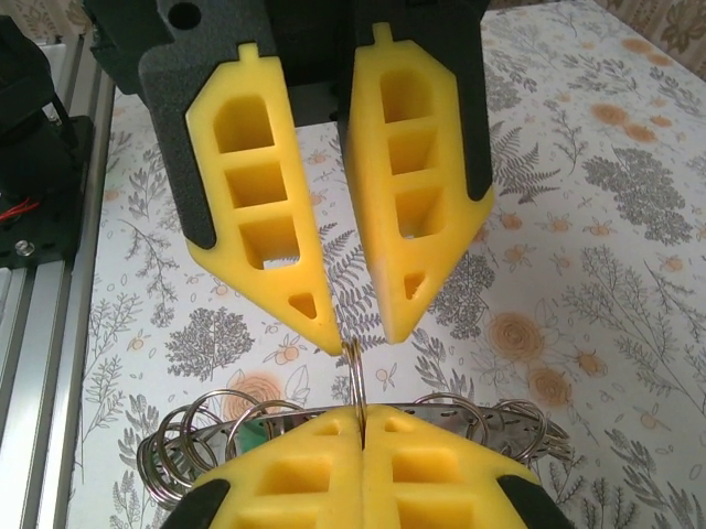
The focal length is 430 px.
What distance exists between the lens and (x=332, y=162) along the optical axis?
1.432 feet

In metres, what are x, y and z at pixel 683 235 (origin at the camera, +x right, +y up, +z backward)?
(0.291, 0.026, -0.379)

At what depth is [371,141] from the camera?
88 millimetres

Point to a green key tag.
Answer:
(257, 433)

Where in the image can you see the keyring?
(480, 418)

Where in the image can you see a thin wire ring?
(355, 375)

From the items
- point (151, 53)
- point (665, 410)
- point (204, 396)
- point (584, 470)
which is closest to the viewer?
point (151, 53)

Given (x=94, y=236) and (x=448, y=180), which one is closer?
(x=448, y=180)

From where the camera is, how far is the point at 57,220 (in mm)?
372

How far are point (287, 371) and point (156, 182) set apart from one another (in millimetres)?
244

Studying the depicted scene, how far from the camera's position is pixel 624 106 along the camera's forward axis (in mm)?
497

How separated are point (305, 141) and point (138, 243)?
19.4cm

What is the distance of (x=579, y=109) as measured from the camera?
49.2 centimetres

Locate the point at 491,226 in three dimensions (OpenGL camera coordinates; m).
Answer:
(0.121, 0.034, -0.385)

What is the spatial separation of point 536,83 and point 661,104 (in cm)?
14.3

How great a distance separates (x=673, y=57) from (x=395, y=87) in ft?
2.227

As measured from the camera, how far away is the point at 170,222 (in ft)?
1.271

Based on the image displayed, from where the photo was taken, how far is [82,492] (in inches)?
10.14

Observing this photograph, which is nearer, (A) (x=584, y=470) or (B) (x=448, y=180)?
(B) (x=448, y=180)

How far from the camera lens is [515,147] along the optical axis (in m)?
0.451
